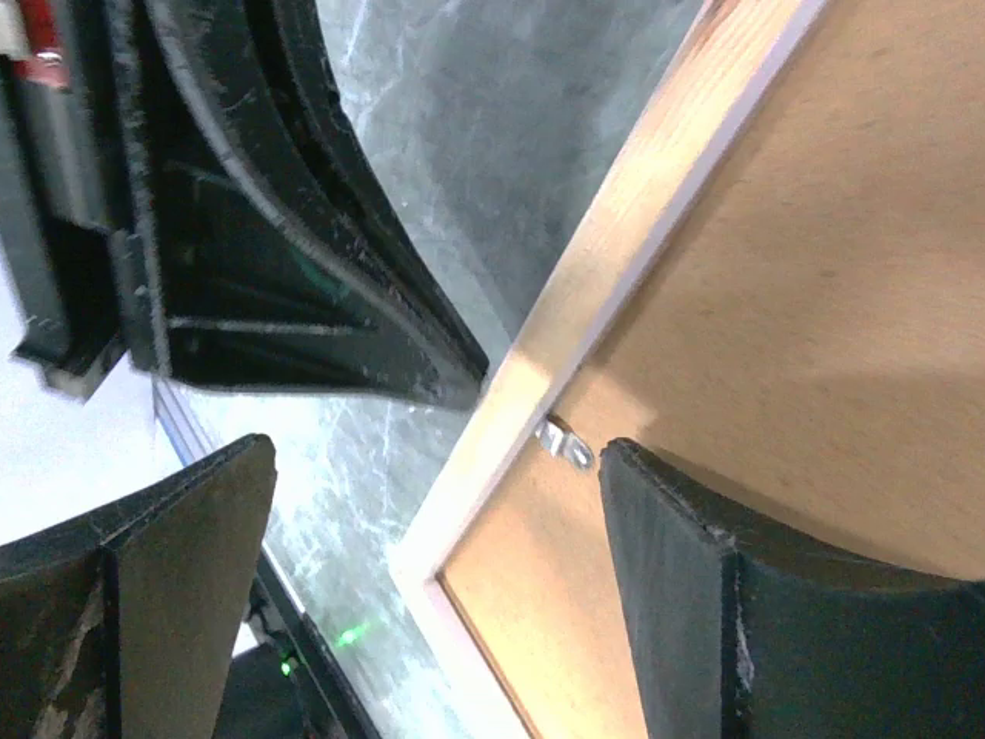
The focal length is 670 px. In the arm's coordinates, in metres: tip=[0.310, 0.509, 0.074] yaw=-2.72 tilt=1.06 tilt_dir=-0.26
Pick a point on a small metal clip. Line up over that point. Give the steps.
Small metal clip: at (564, 444)
Going straight down, the gripper lands at: (562, 415)
Gap right in the image ~ 0.000 m
Gap up in the image ~ -0.008 m
Image right, in the arm's axes = (cos(yaw), sin(yaw)) = (cos(-2.72), sin(-2.72)) = (-0.912, -0.409)
Image up, in the arm's axes = (-sin(yaw), cos(yaw)) = (0.409, -0.912)
Move = gap right * image right + gap up * image up = 0.000 * (-0.912, -0.409) + (-0.008) * (0.409, -0.912) = (-0.003, 0.007) m
Goal = tip + move = (0.310, 0.509) + (-0.003, 0.007) = (0.307, 0.516) m
Distance to move = sqrt((-0.003)**2 + 0.007**2) = 0.008 m
Lined up before moving (within 0.02 m)? 0.008 < 0.02, so yes
